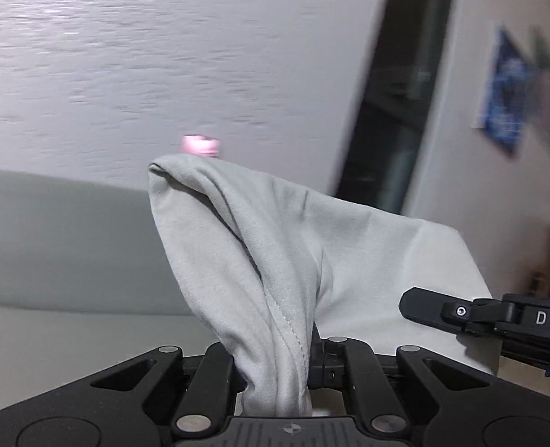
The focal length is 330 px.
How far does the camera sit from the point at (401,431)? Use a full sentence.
The camera sees the point at (401,431) at a depth of 5.2 cm.
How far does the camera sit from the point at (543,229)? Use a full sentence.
The camera sees the point at (543,229) at a depth of 206.2 cm.
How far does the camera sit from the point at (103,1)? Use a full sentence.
The camera sees the point at (103,1) at a depth of 60.9 cm.
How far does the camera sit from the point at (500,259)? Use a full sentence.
The camera sees the point at (500,259) at a depth of 176.0 cm.
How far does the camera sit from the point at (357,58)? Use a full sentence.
The camera sees the point at (357,58) at a depth of 94.3 cm.
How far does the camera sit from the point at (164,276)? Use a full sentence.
The camera sees the point at (164,276) at a depth of 70.1 cm.
